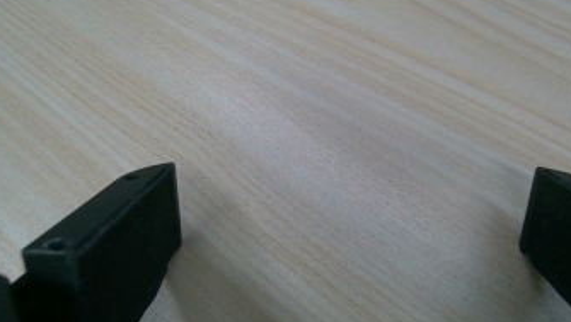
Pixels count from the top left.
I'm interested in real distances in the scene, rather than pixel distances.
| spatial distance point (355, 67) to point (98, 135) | 8.5 cm |
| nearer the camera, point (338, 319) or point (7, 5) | Point (338, 319) |
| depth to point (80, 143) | 11.7 cm |
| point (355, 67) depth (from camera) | 12.3 cm |
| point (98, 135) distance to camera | 11.8 cm |
